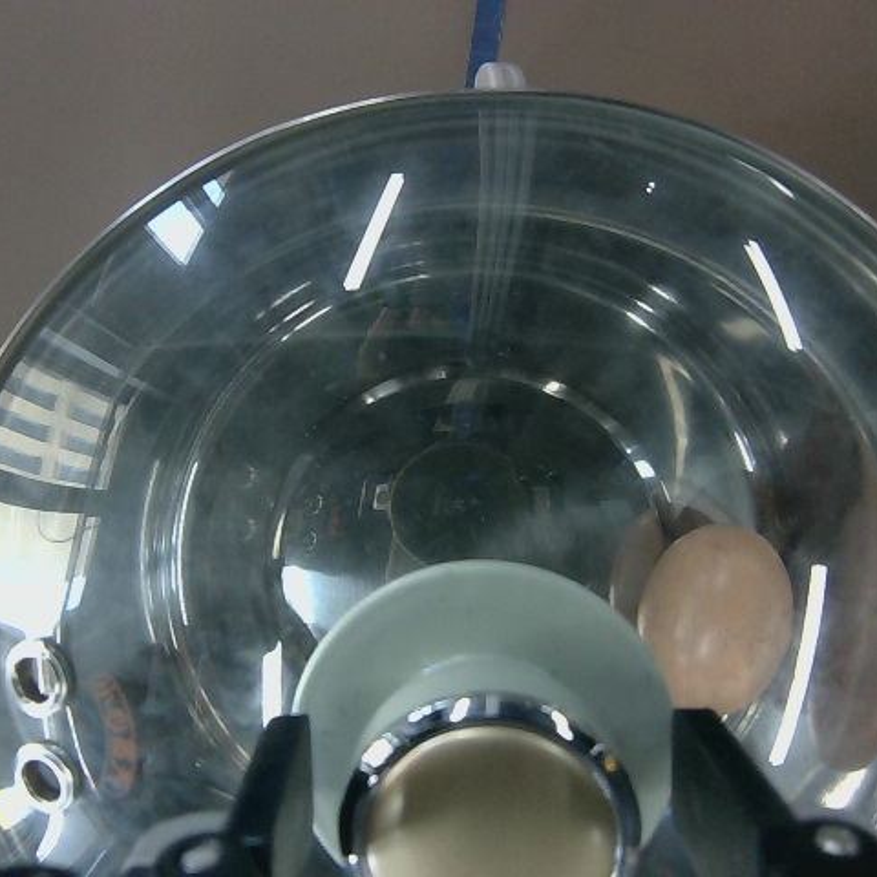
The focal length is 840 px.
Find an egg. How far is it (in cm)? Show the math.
Pixel: (715, 622)
Endpoints: (680, 537), (759, 694)
Size in the image = √((759 - 680)² + (694 - 537)²) = 176 px
Real size ≈ 4.7 cm
Distance from the camera = focal length · real size / size in the image = 840 · 4.7 / 176 = 22.4 cm
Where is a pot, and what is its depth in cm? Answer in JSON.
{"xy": [552, 333], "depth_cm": 24.2}
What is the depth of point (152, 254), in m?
0.180
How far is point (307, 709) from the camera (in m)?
0.147
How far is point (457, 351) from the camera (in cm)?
24.9
